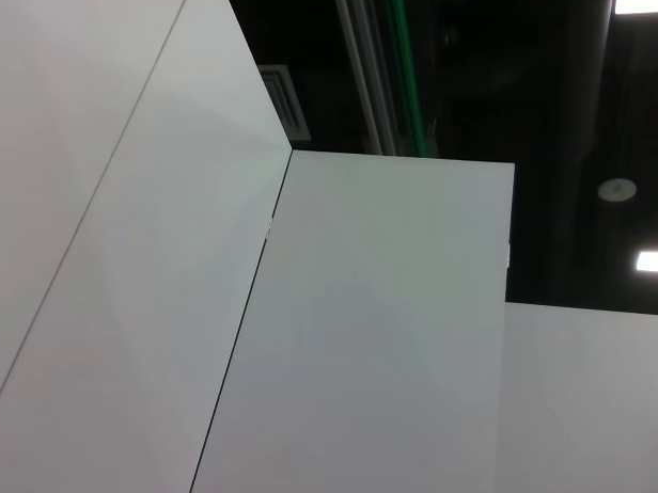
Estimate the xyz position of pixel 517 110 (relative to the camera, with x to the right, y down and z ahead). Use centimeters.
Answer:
(104.8, -75.9, 366.5)

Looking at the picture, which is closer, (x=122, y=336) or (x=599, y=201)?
(x=122, y=336)

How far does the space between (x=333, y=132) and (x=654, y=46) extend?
1.66 metres

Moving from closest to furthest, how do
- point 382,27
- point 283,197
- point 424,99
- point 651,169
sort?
point 283,197
point 382,27
point 424,99
point 651,169

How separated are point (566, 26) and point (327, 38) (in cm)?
113.6

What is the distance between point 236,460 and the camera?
88.5 centimetres

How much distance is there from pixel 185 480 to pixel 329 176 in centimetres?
56.9

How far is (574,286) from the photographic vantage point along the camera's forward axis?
4.90m

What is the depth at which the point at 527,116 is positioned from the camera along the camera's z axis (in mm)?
3691

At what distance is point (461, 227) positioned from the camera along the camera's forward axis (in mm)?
1076

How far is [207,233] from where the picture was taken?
89.0 cm

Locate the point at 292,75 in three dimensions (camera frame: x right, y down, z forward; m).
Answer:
(-0.192, -0.895, 3.400)

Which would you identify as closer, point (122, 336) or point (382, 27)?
point (122, 336)

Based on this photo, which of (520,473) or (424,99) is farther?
(424,99)

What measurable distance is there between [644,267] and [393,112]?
2.35m

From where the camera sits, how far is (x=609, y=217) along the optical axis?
4.28 meters

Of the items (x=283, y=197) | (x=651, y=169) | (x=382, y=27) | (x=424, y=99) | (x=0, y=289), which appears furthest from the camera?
(x=651, y=169)

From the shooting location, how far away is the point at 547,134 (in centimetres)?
376.7

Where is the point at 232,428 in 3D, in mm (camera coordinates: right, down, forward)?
(-135, 255, 910)

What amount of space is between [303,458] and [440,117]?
3.19 metres

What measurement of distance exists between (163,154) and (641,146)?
361.7 cm

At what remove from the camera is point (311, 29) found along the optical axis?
10.332 feet

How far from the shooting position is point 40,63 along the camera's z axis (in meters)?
0.58
